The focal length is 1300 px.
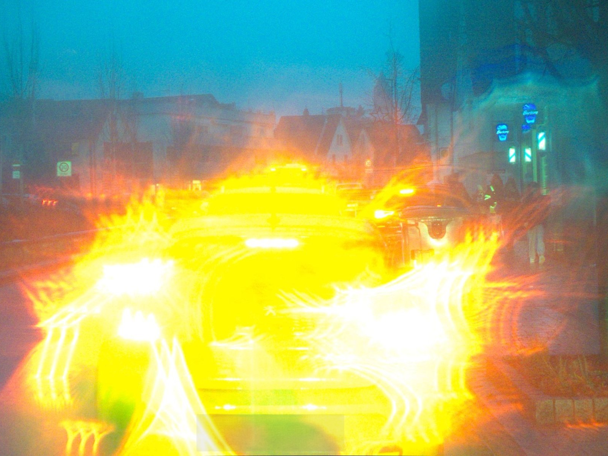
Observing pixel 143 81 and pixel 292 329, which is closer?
pixel 292 329

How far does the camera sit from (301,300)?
6010 millimetres

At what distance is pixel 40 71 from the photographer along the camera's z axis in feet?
103

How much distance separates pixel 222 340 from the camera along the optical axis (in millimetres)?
5971

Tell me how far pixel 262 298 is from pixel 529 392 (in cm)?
377

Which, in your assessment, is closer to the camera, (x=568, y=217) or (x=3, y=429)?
(x=3, y=429)

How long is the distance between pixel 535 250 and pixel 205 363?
21255 mm

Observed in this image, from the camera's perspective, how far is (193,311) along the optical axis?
5.95 m

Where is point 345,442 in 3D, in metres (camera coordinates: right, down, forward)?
(0.19, 0.96, 5.88)

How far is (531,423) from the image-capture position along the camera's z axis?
8.82 metres

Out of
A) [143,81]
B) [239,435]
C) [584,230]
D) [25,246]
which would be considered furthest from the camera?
[143,81]

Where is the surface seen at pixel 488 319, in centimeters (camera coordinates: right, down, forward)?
(231, 114, 1631)

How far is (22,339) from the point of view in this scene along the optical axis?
14.0 metres

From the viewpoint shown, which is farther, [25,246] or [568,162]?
[568,162]

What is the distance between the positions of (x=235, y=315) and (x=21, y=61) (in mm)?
26196

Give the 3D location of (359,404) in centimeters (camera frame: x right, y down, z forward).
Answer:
(25, 80, 593)

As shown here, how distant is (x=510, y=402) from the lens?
9618 mm

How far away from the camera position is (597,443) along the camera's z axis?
8.12 meters

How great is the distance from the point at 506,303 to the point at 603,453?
989 centimetres

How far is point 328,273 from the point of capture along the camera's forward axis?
606cm

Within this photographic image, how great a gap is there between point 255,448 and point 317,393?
38 centimetres

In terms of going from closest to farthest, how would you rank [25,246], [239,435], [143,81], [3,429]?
[239,435], [3,429], [25,246], [143,81]

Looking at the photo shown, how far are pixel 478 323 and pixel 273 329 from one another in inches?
442
